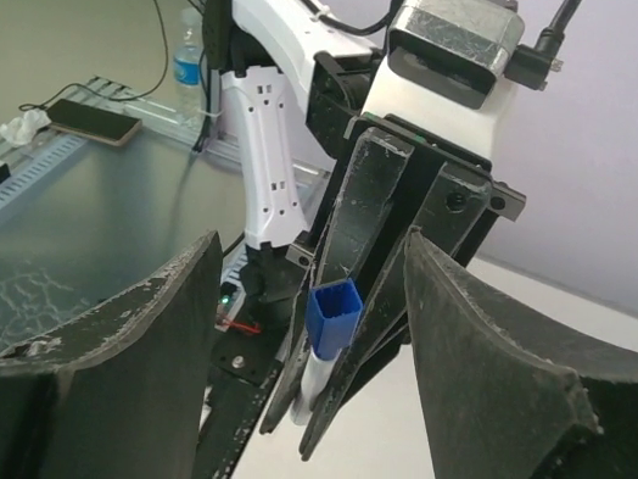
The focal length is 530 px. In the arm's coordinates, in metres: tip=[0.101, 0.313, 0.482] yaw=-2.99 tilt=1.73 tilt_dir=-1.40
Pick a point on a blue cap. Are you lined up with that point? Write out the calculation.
Blue cap: at (334, 305)
Where the gripper would land, going straight down: (287, 380)
Error right in the image ≈ 0.009 m
Error up in the image ≈ -0.006 m (measured in the arm's xy plane; from this camera angle, the point appears above the landing spot)
Image right, in the arm's axes = (cos(yaw), sin(yaw)) = (cos(-2.99), sin(-2.99)) = (-0.989, -0.151)
Image up, in the arm's axes = (-sin(yaw), cos(yaw)) = (0.151, -0.989)
Move = error right × image right + error up × image up = 0.009 × (-0.989, -0.151) + (-0.006) × (0.151, -0.989) = (-0.010, 0.005) m
New position = tip + move = (0.101, 0.313) + (-0.010, 0.005) = (0.091, 0.318) m
Distance to move = √((-0.010)² + 0.005²) = 0.011 m
Lined up (within 0.02 m)? 0.011 < 0.02, so yes
